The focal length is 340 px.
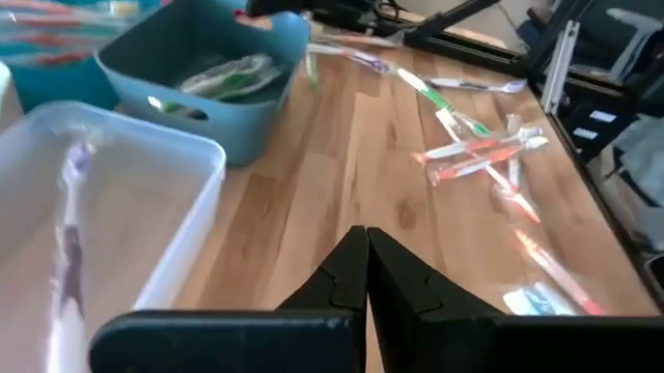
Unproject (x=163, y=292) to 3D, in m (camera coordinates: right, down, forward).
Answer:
(-0.100, 0.061, 0.196)

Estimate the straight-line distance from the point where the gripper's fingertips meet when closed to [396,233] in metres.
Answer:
0.20

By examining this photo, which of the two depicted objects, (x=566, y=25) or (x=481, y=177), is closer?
(x=481, y=177)

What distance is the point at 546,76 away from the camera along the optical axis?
0.60 metres

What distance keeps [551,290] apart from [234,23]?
1.437 ft

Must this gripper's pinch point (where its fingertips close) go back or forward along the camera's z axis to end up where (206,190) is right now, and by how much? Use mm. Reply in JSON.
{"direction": "forward", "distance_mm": 106}

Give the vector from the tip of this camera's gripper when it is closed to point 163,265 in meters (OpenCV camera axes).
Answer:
(-0.103, 0.023, 0.072)

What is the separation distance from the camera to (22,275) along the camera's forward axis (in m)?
0.21

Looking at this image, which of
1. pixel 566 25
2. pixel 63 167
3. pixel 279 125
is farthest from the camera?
pixel 566 25

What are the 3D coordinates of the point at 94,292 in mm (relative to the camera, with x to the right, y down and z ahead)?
(-155, 67, 216)

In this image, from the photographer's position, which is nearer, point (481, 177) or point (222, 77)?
point (222, 77)

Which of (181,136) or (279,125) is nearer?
(181,136)

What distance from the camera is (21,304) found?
0.20 m

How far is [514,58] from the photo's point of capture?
2.072 feet

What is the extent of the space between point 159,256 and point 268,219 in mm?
86

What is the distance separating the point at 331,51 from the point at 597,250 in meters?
0.42

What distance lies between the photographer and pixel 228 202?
28.7 centimetres

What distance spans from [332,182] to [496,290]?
6.91 inches

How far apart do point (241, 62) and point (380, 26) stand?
1.053 ft

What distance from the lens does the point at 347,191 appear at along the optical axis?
0.33 m

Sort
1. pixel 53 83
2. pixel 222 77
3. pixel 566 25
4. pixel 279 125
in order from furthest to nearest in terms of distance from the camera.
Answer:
pixel 566 25 → pixel 279 125 → pixel 222 77 → pixel 53 83

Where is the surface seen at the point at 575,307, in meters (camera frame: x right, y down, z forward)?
(0.212, 0.104, 0.292)

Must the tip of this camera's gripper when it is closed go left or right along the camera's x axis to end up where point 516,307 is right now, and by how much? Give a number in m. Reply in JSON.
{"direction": "right", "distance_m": 0.143}

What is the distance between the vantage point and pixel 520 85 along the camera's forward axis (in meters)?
0.58

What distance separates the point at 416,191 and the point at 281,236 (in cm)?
15.3

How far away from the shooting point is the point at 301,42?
0.39 meters

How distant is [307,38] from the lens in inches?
14.84
